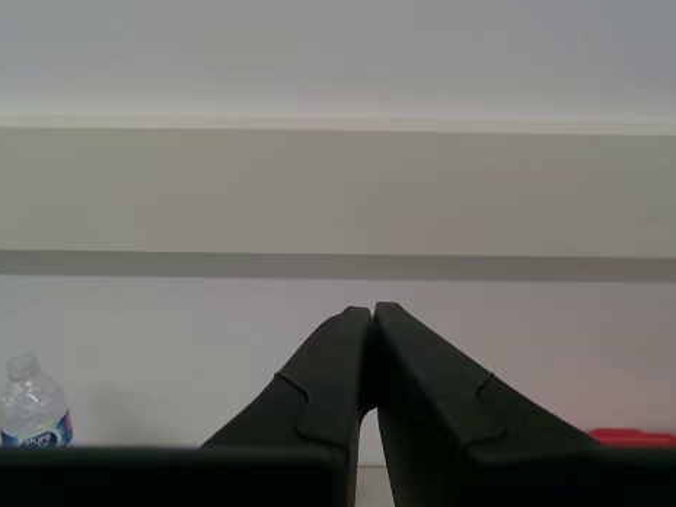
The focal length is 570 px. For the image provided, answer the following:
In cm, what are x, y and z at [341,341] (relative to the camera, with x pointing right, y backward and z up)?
(0.0, -8.5, -1.3)

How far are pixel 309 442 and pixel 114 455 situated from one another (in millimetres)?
26

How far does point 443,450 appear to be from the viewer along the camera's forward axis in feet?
0.21

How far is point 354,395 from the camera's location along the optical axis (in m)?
0.07

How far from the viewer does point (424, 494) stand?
0.07 meters

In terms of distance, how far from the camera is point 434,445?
6.8 centimetres

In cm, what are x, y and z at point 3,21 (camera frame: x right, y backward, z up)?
(-21.8, -35.4, 15.1)

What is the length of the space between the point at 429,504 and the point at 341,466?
1.64 inches

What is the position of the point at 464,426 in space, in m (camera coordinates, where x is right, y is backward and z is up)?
(0.013, -0.063, -0.019)

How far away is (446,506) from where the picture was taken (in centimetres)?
6.4

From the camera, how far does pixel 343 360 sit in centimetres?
7.8

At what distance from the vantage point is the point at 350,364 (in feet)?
0.26

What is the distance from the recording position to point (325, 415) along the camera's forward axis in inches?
2.49

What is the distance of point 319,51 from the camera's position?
0.37 meters
